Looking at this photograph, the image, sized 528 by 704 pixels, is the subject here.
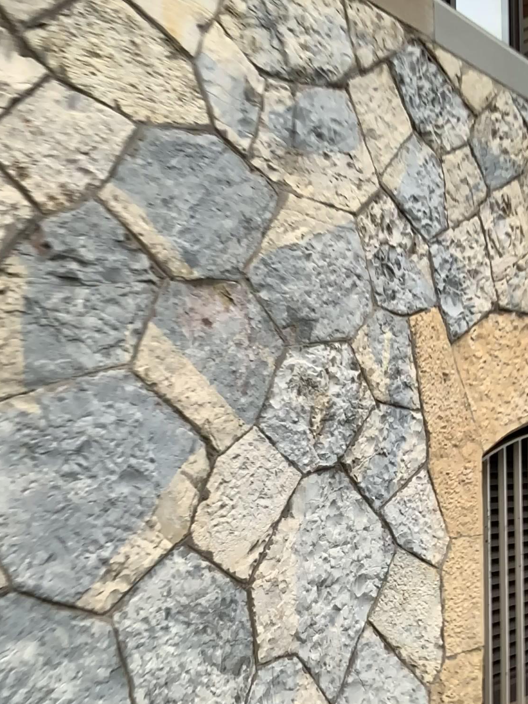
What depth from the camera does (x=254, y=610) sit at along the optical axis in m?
1.80

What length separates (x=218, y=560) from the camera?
5.70 ft

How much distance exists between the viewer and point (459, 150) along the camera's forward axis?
2575 millimetres

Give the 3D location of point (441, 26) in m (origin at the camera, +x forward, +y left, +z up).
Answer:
(2.59, -0.61, 1.11)

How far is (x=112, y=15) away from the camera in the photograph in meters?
1.63

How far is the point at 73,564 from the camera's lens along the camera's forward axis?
148cm

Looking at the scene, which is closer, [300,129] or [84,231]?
[84,231]

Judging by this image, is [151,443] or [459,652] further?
[459,652]

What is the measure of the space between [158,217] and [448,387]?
1.20 meters

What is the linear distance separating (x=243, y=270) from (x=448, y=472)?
103cm

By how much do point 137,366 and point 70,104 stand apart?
0.56 metres

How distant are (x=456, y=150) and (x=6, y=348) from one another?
1744mm

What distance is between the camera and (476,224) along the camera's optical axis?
104 inches

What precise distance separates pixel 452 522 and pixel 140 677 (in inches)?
47.5

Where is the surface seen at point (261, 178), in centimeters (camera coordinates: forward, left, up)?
(193, 1, 44)

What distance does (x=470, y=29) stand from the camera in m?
2.73

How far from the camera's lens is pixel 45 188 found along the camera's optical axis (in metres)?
1.49

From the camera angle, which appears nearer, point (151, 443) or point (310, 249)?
point (151, 443)

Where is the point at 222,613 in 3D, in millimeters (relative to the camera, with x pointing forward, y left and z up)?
(1727, 95, -598)

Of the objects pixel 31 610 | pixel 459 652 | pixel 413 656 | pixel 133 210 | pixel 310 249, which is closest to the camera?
pixel 31 610

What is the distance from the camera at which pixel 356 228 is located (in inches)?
85.4

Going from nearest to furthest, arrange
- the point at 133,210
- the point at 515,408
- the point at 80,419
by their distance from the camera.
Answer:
the point at 80,419 → the point at 133,210 → the point at 515,408

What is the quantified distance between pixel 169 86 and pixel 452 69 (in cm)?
125
